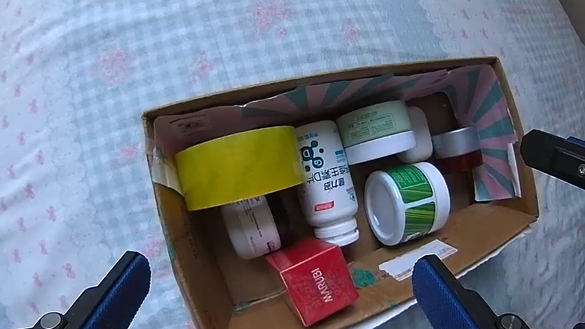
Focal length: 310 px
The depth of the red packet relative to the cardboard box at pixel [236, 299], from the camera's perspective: closer.
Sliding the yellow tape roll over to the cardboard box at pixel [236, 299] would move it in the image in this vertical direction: down.
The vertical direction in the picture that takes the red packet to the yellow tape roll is up.
